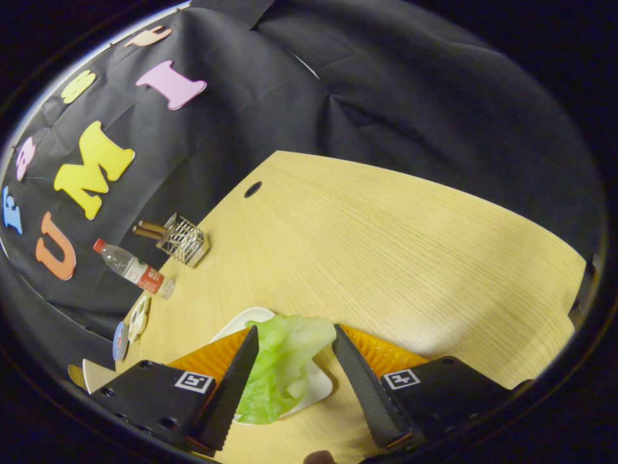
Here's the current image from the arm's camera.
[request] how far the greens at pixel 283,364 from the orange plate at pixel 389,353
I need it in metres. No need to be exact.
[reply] 0.07
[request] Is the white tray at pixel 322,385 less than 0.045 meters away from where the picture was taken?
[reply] no
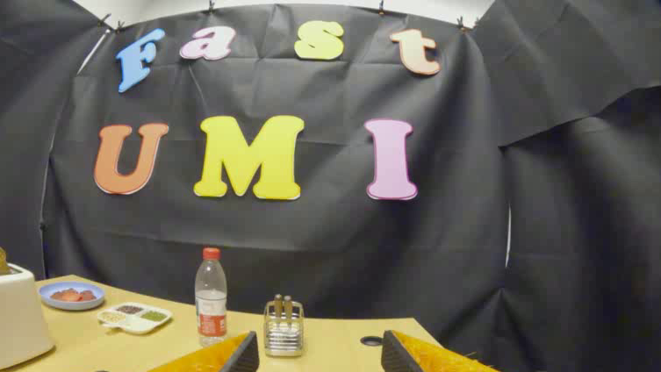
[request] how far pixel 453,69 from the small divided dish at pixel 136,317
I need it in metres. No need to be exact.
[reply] 1.37
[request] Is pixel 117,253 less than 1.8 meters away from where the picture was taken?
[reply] yes
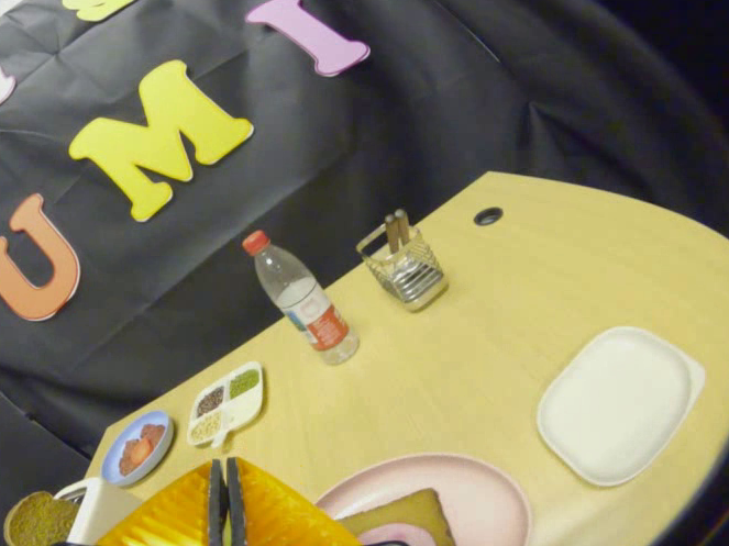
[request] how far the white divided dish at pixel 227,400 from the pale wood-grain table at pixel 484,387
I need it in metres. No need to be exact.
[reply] 0.42
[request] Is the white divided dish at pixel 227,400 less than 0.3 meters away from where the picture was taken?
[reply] no
